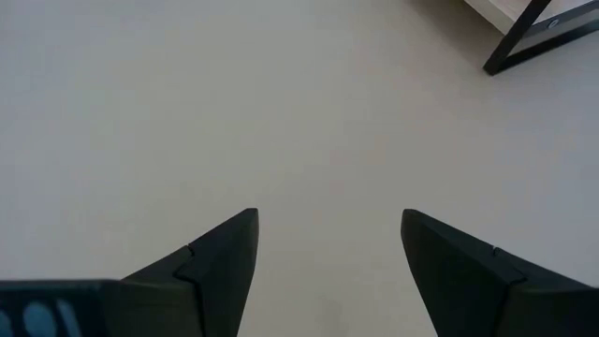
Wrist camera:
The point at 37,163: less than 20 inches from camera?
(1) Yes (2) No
(1)
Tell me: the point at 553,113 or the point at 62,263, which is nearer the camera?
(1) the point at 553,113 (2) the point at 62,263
(2)
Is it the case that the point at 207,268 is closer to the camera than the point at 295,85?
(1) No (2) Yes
(2)
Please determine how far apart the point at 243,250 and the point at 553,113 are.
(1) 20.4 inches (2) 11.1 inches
(2)
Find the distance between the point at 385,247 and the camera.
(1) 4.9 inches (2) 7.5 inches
(2)
